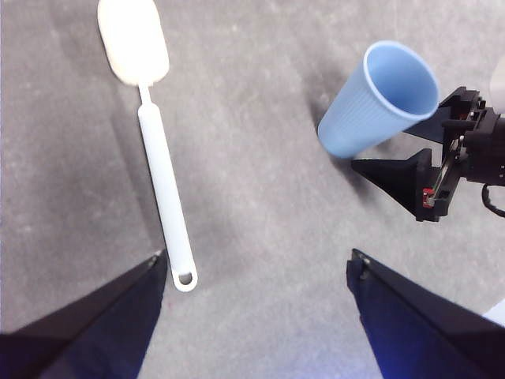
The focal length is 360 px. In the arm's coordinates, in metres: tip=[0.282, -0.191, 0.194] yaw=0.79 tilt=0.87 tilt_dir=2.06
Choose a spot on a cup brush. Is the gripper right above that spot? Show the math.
Cup brush: at (158, 159)
Where the gripper would land: (184, 321)
Error right in the picture ≈ -0.038 m
Error up in the picture ≈ 0.129 m
Picture right, in the arm's axes = (cos(yaw), sin(yaw)) = (cos(0.79), sin(0.79)) = (0.704, 0.710)
Picture up, in the arm's axes = (-sin(yaw), cos(yaw)) = (-0.710, 0.704)
Move = error right · picture right + error up · picture up = -0.038 · (0.704, 0.710) + 0.129 · (-0.710, 0.704) = (-0.118, 0.064) m
New position = tip + move = (0.282, -0.191) + (-0.118, 0.064) = (0.164, -0.127) m
Length of the move = √((-0.118)² + 0.064²) = 0.134 m
Lined up (within 0.02 m)? 0.134 ≥ 0.02, so no
